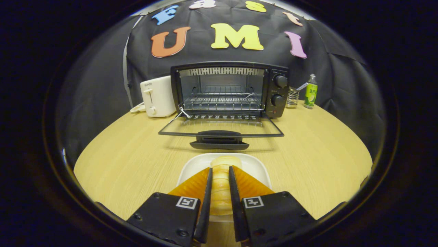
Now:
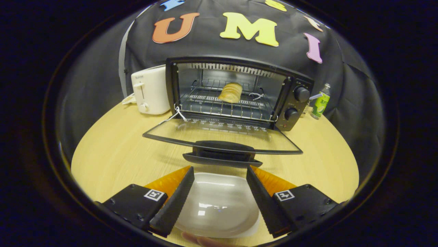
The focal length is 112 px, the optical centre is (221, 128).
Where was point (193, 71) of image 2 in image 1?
[192, 78]
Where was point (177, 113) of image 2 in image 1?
[181, 112]
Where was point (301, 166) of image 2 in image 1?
[297, 143]
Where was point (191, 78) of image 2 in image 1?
[191, 85]
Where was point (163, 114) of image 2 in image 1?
[169, 116]
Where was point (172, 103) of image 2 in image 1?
[177, 105]
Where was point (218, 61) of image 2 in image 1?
[210, 66]
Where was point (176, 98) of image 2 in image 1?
[180, 100]
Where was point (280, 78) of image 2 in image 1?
[261, 72]
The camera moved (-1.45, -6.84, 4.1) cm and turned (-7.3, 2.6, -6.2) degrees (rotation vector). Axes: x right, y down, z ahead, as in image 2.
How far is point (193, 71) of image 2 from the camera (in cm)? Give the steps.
Same point in image 1: (192, 78)
Lens distortion: too large to triangulate
Depth ≈ 28.9 cm
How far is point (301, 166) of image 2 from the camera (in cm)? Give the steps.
Same point in image 1: (297, 143)
Lens distortion: too large to triangulate
Depth ≈ 19.4 cm
